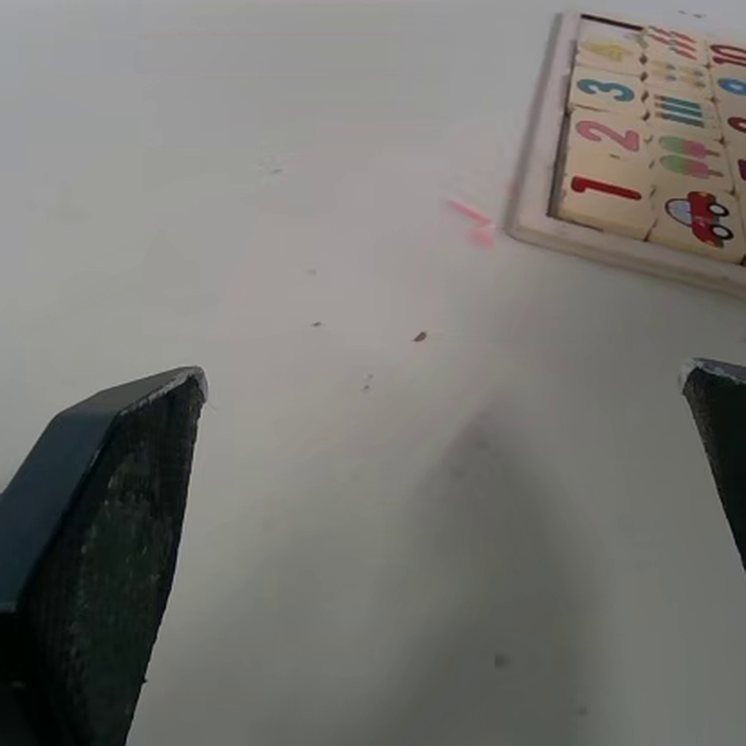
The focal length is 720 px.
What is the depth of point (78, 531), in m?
0.062
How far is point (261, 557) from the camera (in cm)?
11.7
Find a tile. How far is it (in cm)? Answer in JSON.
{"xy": [698, 223], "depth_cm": 20.8}
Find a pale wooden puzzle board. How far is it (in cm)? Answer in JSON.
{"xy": [546, 168], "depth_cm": 22.5}
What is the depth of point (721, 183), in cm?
22.8
